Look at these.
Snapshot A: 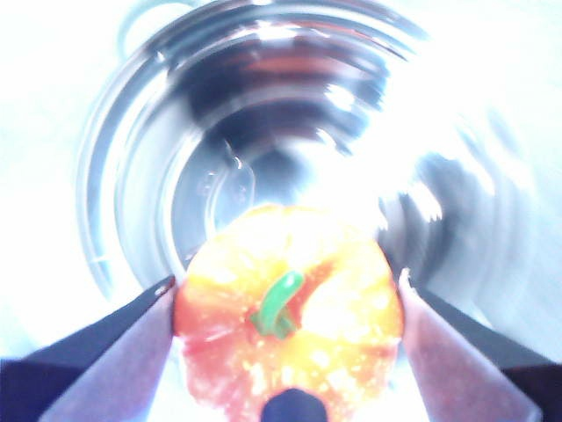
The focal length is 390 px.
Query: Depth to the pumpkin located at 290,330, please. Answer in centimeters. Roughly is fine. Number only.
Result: 12
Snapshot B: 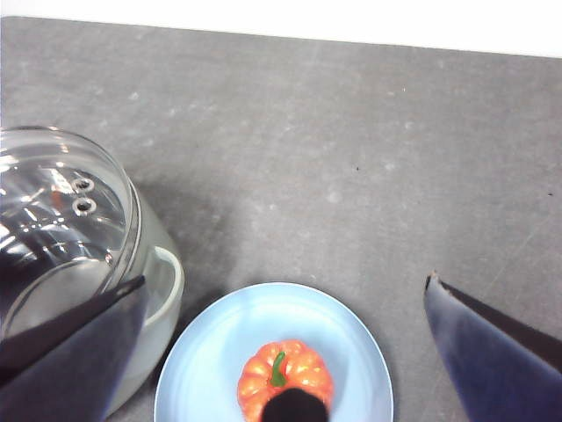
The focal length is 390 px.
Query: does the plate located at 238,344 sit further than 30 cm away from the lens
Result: Yes.
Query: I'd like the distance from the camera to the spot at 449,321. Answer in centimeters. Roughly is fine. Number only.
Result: 11
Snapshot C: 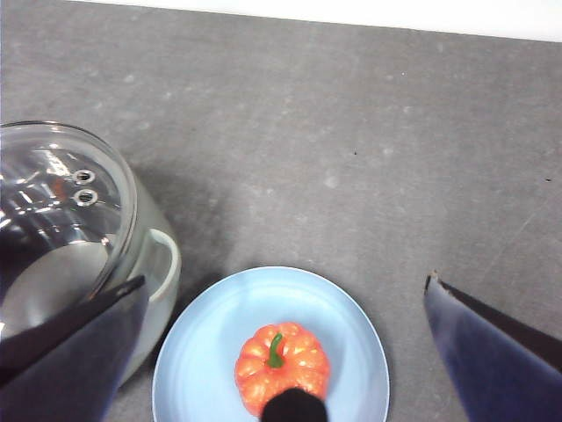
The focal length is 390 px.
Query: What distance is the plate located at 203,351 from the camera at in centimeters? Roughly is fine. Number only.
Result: 37
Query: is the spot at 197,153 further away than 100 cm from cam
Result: No.
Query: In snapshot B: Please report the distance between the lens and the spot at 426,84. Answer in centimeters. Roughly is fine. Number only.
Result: 60
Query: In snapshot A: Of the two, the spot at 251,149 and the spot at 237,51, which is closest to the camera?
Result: spot at 237,51
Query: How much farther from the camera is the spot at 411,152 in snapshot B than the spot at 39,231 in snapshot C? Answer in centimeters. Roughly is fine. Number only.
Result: 12
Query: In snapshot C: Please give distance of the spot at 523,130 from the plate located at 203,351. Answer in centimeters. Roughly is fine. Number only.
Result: 47
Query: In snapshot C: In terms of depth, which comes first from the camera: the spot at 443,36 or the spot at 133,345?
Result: spot at 133,345
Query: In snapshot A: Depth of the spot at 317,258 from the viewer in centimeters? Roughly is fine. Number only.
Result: 12
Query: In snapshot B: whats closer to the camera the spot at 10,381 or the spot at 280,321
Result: spot at 10,381
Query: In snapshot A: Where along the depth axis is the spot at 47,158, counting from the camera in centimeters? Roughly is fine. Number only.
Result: 33
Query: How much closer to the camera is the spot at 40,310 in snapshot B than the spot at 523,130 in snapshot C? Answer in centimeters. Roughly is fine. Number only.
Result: 11
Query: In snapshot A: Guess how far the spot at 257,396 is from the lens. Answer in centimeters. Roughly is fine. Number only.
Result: 11
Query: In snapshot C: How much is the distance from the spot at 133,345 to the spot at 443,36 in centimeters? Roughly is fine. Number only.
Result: 68
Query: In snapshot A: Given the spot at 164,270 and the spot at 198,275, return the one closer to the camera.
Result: spot at 198,275
